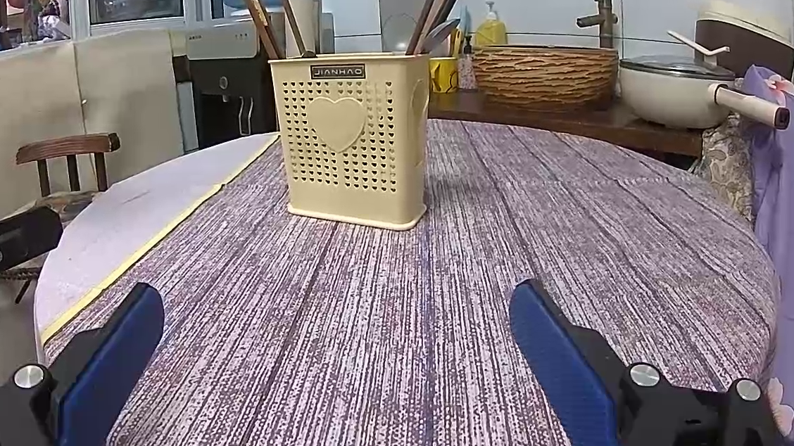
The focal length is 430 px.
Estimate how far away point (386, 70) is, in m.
0.348
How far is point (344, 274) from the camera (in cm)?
32.0
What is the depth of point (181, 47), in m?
1.180
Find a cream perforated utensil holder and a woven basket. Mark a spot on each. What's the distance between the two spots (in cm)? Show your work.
Cream perforated utensil holder: at (353, 115), depth ~ 37.5 cm
Woven basket: at (532, 77), depth ~ 85.7 cm
Offset in the image plane ~ 43.3 cm
Depth offset = 85.7 - 37.5 = 48.2 cm
Total distance = sqrt(offset in the image plane**2 + depth offset**2) = sqrt(43.3**2 + 48.2**2) = 64.8 cm
